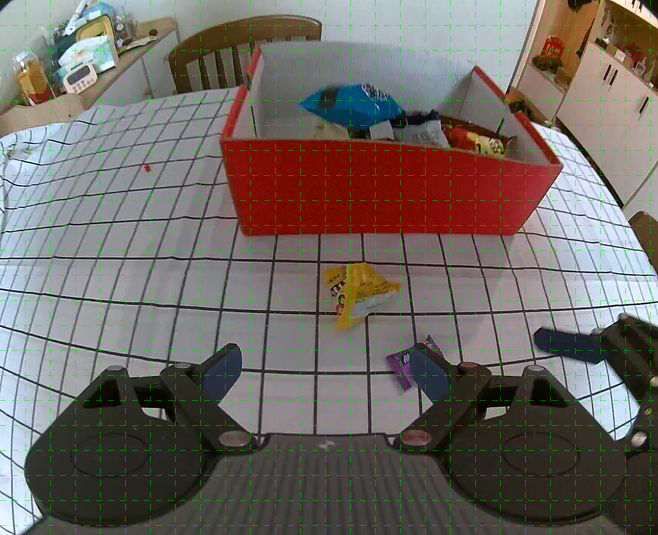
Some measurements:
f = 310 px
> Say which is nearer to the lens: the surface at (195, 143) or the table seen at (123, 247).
the table seen at (123, 247)
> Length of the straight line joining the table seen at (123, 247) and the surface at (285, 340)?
0.191 metres
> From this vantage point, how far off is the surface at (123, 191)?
0.298 metres
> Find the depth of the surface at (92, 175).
0.314 metres
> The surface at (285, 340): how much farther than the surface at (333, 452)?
0.169 metres
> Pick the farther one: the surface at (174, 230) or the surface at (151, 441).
the surface at (174, 230)
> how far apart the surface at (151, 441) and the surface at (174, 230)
0.258 metres
